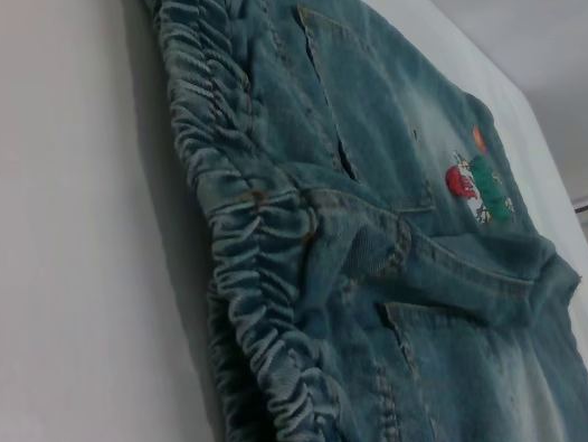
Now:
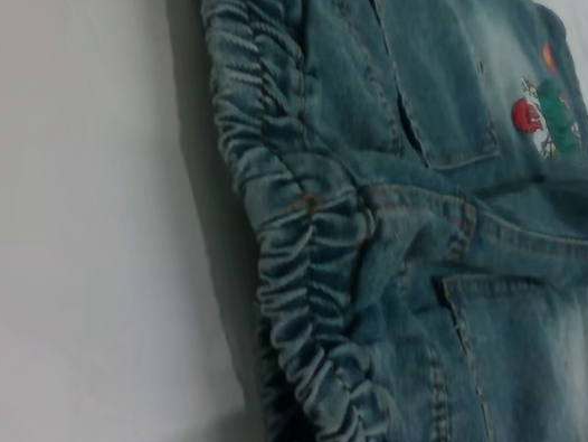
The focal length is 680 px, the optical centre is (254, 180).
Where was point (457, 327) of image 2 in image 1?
[402, 346]
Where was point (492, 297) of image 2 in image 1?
[433, 328]
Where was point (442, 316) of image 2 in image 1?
[386, 335]
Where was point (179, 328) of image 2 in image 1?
[142, 325]
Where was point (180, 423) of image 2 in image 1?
[144, 410]
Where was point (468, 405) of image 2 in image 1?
[416, 418]
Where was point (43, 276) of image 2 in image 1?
[19, 264]
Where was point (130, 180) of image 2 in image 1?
[97, 192]
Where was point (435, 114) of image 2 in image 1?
[373, 165]
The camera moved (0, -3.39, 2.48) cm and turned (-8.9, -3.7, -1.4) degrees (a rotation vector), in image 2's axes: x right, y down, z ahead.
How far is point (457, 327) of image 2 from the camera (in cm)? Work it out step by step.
Match in image 1: (402, 346)
Lens distortion: small
With the camera's turn undone = (402, 346) rotated by (8.9, 3.7, 1.4) degrees = (442, 243)
Parallax in y = 243 - 327 = -84 px
Pixels from centre = 243 - 180 = 63 px
Depth = (focal length × move down - pixels from centre × move ahead) / parallax = (680 × (-3.39) - 63 × 2.48) / (-84) = (-2305.2 - 156.24) / (-84) = -2461.44 / (-84) = 29.3 cm
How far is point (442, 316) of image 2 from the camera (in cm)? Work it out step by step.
Match in image 1: (386, 335)
Lens distortion: small
With the camera's turn undone = (386, 335) rotated by (8.9, 3.7, 1.4) degrees = (426, 232)
Parallax in y = 232 - 316 = -84 px
Pixels from centre = 232 - 180 = 52 px
Depth = (focal length × move down - pixels from centre × move ahead) / parallax = (680 × (-3.39) - 52 × 2.48) / (-84) = (-2305.2 - 128.96) / (-84) = -2434.16 / (-84) = 29.0 cm
